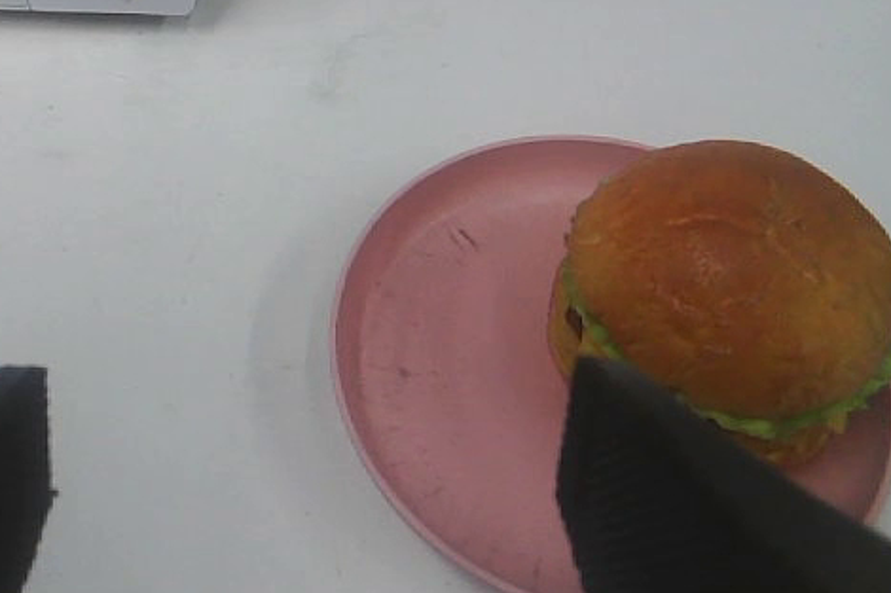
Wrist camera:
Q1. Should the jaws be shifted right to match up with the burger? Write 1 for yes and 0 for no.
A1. 1

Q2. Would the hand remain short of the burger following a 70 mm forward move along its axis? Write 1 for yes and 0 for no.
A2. 1

